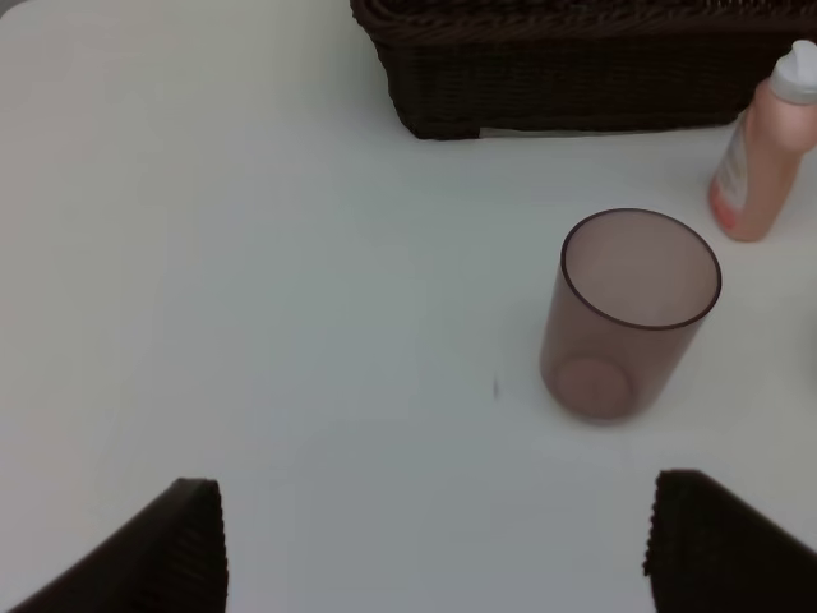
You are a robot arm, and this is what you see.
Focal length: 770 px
Question: How wide does the mauve cup at (636, 290) measure? Reply in plain English.
Answer: Looks like 6.5 centimetres.

Question: How much does the mauve cup at (636, 290) measure along its longest side? Reply in plain English.
Answer: It comes to about 10.6 centimetres.

Question: Between the mauve cup at (636, 290) and the dark basket at (472, 64), what's the distance? Reply in plain English.
Answer: The distance is about 18.0 centimetres.

Question: Let me know the depth of the pink bottle at (775, 133). Reply in plain English.
Answer: It's about 41.9 centimetres away.

